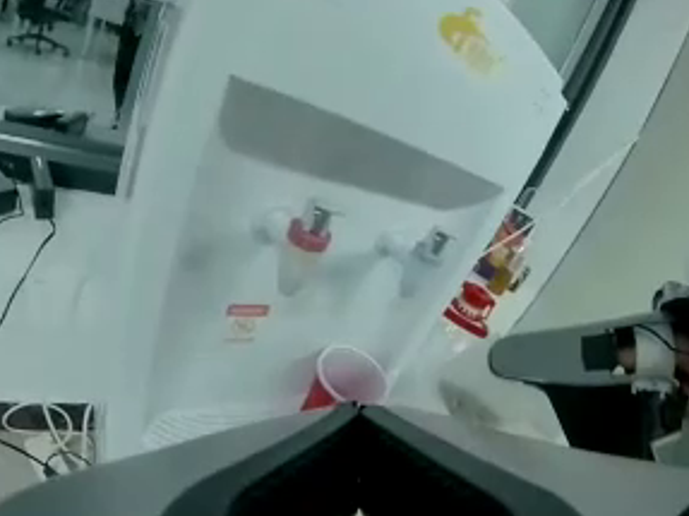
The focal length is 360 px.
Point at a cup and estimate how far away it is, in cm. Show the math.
Position in the image: (346, 378)
Edge pixels: (315, 378), (385, 378)
Size in the image = 385 − 315 = 70 px
Physical size ≈ 7.1 cm
Distance from the camera = focal length × physical size ÷ size in the image = 360 × 7.1 ÷ 70 = 36.5 cm
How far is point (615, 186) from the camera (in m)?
1.15
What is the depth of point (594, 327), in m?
0.18
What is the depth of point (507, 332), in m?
1.40
